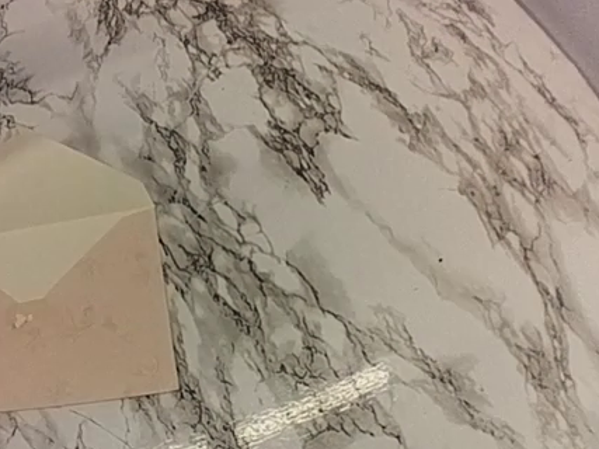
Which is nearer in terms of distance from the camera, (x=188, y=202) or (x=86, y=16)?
(x=188, y=202)

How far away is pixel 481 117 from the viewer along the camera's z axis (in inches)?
14.23

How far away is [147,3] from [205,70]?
9.9cm

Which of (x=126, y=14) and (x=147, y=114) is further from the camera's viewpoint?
(x=126, y=14)

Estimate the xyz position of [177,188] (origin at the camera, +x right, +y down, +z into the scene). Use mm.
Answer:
(-75, -23, 293)

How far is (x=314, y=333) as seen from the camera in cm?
26.6

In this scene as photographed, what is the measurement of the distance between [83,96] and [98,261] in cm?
13.2

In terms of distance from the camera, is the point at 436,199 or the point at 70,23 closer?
the point at 436,199

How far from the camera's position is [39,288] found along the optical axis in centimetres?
25.1

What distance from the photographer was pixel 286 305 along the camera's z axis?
27.0 cm

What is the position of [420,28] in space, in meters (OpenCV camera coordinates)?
(0.109, -0.173, 0.398)

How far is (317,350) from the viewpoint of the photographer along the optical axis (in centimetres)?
26.2

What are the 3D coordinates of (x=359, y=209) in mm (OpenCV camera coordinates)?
(38, -9, 305)

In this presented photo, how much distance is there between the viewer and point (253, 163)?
309 mm

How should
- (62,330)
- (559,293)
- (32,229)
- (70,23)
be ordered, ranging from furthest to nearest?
(70,23), (559,293), (32,229), (62,330)

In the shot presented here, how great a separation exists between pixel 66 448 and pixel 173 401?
6.5 cm

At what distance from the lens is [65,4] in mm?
359

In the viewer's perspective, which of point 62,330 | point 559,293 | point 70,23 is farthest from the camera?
point 70,23

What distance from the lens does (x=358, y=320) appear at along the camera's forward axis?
0.895 feet

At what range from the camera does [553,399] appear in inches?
10.60

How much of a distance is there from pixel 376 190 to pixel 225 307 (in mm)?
125

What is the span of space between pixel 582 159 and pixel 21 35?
48.0 cm

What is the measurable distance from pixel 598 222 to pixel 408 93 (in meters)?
0.182
